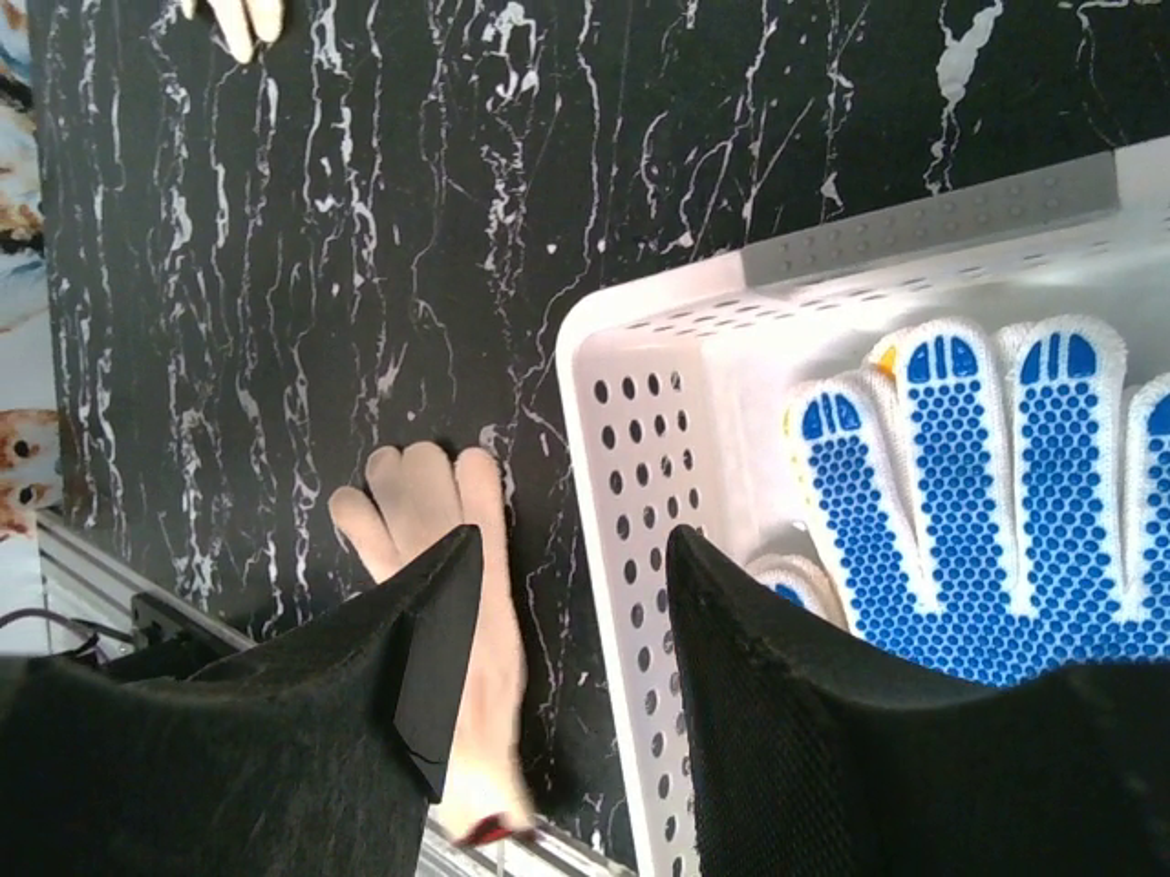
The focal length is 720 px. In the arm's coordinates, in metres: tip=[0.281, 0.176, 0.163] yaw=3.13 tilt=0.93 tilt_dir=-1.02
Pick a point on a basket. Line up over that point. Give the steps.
Basket: at (677, 360)
Spot straight below the gripper: (785, 469)
Error right in the image: about -0.041 m
Error up in the image: about 0.037 m
Image right, in the arm's axes = (cos(yaw), sin(yaw)) = (cos(3.13), sin(3.13)) = (-1.000, 0.012)
Image up, in the arm's axes = (-sin(yaw), cos(yaw)) = (-0.012, -1.000)
Move = error right * image right + error up * image up = -0.041 * (-1.000, 0.012) + 0.037 * (-0.012, -1.000) = (0.041, -0.037) m
Target = tip + move = (0.281, 0.176) + (0.041, -0.037) = (0.322, 0.139) m
Length of the move = sqrt(0.041^2 + (-0.037)^2) = 0.055 m
Lined up already (within 0.02 m)? 0.055 >= 0.02, so no
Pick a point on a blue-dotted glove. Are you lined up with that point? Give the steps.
Blue-dotted glove: at (984, 549)
Spot straight below the gripper: (785, 469)
Error right in the image: about 0.063 m
Error up in the image: about -0.018 m
Image right, in the arm's axes = (cos(yaw), sin(yaw)) = (cos(3.13), sin(3.13)) = (-1.000, 0.012)
Image up, in the arm's axes = (-sin(yaw), cos(yaw)) = (-0.012, -1.000)
Move = error right * image right + error up * image up = 0.063 * (-1.000, 0.012) + (-0.018) * (-0.012, -1.000) = (-0.063, 0.019) m
Target = tip + move = (0.281, 0.176) + (-0.063, 0.019) = (0.218, 0.195) m
Length of the move = sqrt((-0.063)^2 + 0.019^2) = 0.066 m
Lined up (within 0.02 m)? 0.066 >= 0.02, so no
